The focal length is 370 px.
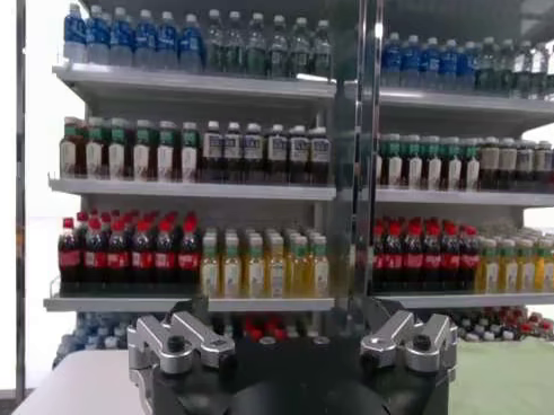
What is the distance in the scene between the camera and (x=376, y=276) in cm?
127.7

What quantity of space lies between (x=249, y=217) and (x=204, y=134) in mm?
444

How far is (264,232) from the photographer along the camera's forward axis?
4.359 ft

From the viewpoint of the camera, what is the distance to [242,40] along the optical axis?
123.6 cm

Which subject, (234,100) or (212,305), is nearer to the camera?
(212,305)

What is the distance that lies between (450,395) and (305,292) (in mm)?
722

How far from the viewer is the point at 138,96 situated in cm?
134.8

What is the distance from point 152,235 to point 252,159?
40.2 centimetres

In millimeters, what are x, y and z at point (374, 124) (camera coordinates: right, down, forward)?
(291, -249, 1134)

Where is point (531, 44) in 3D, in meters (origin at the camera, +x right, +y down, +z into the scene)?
(0.971, -0.621, 1.452)

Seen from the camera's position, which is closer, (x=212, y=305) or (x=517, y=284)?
(x=212, y=305)

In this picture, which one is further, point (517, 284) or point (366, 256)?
point (517, 284)

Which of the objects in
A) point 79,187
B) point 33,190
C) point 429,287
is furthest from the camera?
point 33,190

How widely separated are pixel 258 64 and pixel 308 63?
0.17m

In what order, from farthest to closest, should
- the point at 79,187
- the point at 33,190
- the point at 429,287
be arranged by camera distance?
the point at 33,190
the point at 429,287
the point at 79,187

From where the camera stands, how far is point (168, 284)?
116.9 cm

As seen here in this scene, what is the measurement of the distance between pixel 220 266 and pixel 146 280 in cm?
23.7

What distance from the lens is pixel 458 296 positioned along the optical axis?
129.6 cm

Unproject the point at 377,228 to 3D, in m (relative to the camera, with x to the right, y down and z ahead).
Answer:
(0.344, 0.072, 1.293)

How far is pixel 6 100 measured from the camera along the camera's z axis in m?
1.63

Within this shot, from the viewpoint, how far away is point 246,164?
1.23 m

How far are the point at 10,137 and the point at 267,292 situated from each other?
54.87 inches

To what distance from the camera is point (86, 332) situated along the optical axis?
1.23m
